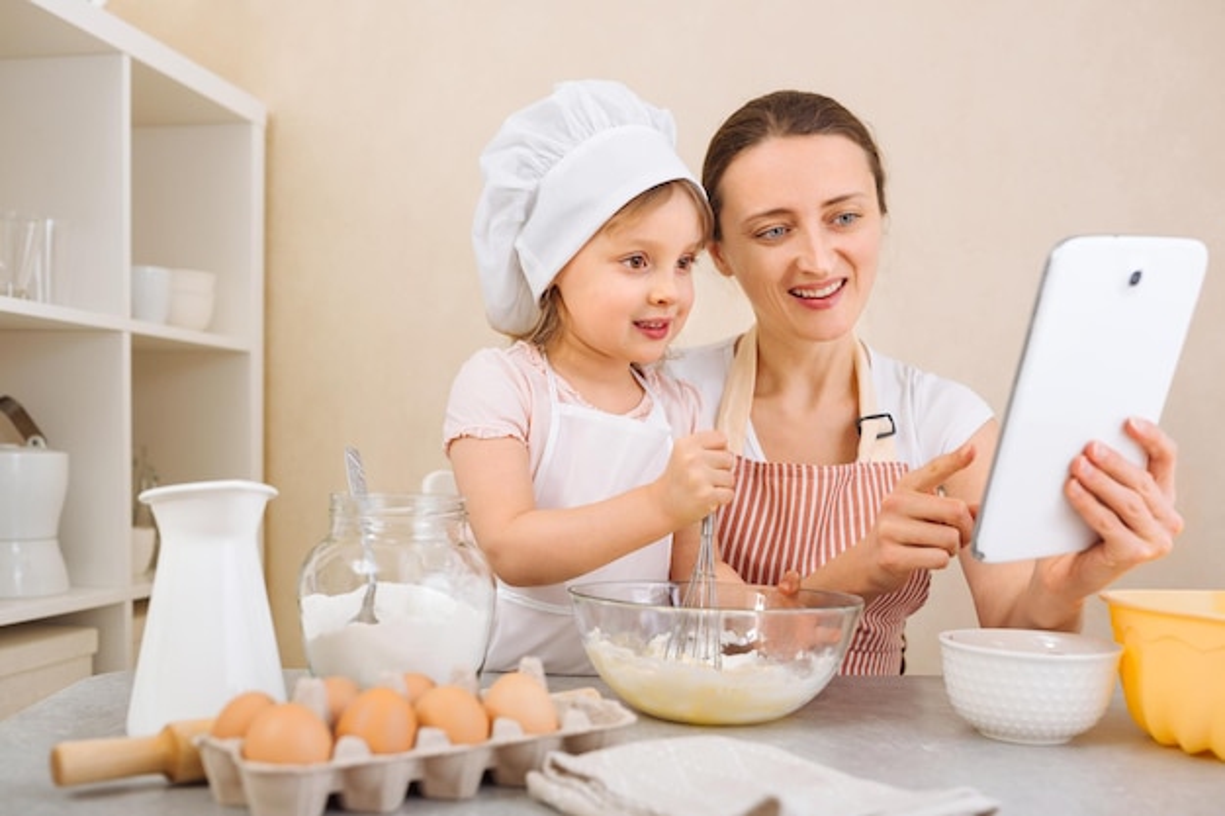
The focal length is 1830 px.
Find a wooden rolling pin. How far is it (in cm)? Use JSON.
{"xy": [132, 756], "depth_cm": 109.1}
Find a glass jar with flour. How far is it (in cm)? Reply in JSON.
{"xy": [396, 589], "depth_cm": 123.4}
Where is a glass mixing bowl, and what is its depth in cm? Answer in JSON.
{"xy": [742, 644], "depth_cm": 129.4}
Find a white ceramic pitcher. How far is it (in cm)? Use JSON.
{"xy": [204, 607], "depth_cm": 116.0}
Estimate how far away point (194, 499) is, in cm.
115.7
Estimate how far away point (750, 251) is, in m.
1.825
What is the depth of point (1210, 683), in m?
1.222
